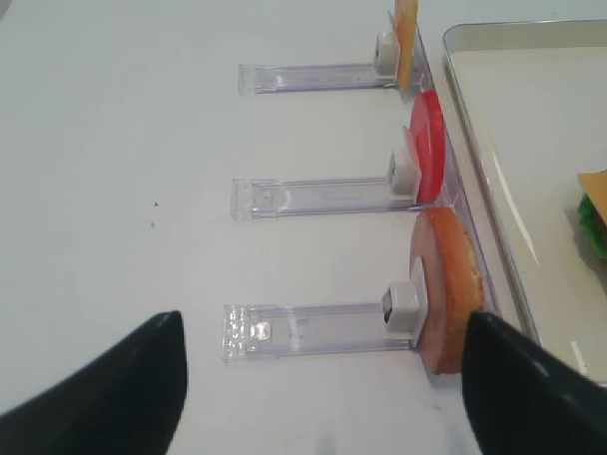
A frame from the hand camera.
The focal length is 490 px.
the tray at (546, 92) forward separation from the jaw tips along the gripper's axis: 376 mm
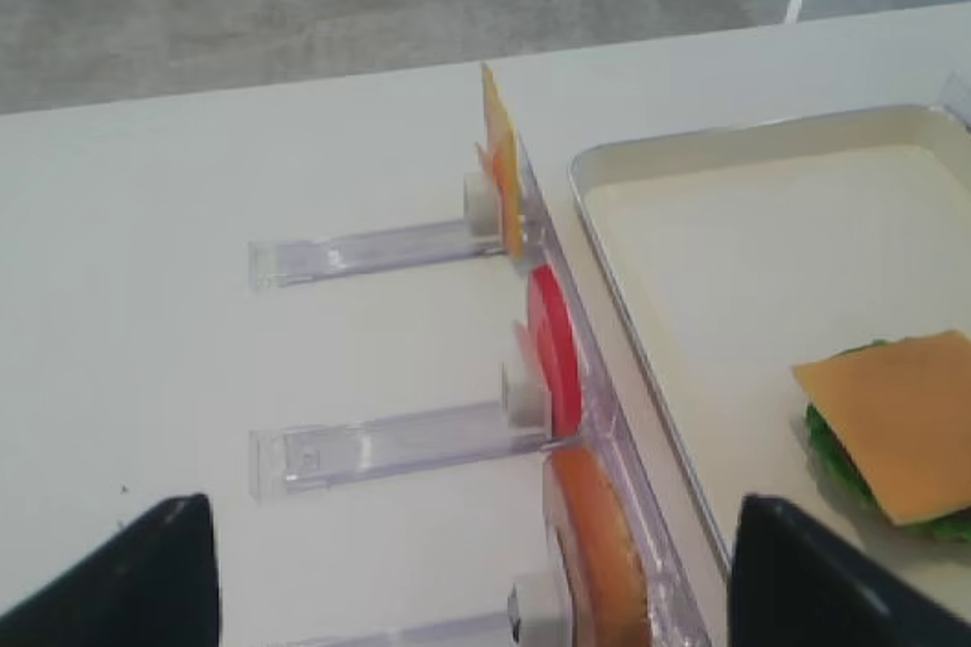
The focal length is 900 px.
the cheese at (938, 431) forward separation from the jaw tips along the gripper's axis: 236 mm
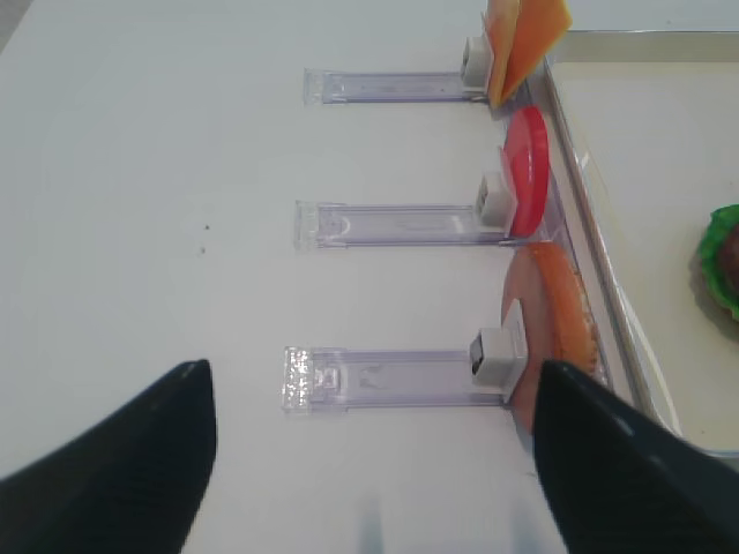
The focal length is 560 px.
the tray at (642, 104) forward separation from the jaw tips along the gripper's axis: 380 mm
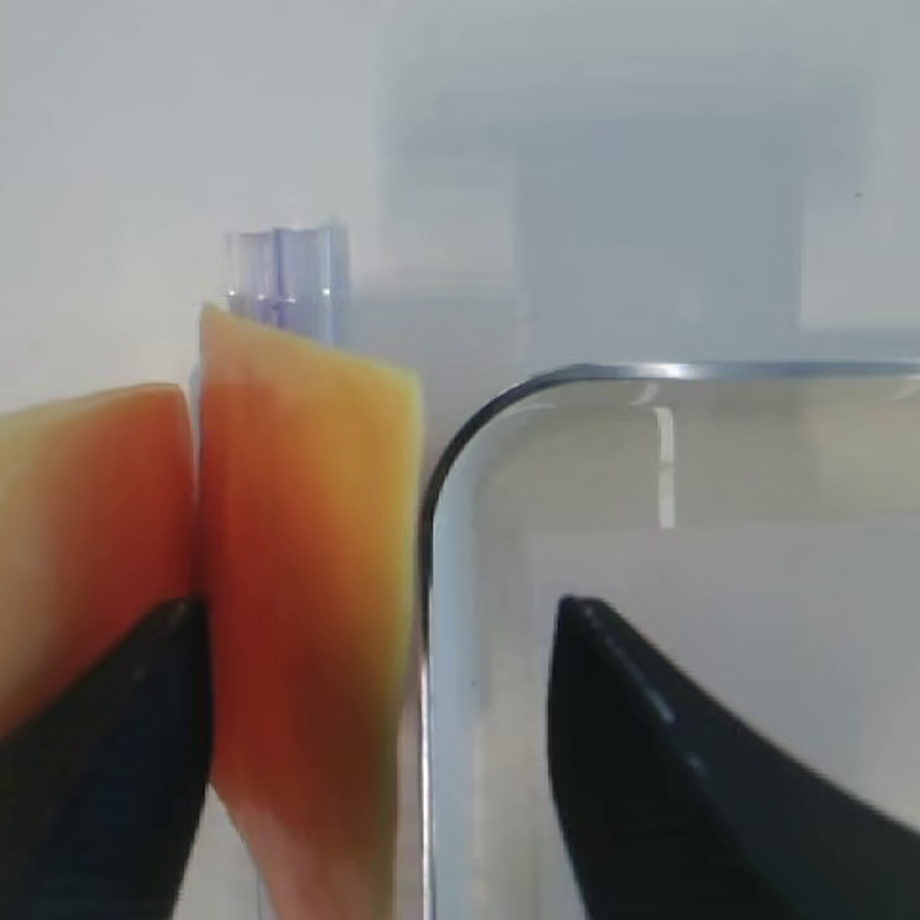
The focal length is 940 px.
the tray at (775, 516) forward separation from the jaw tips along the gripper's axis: 59 mm
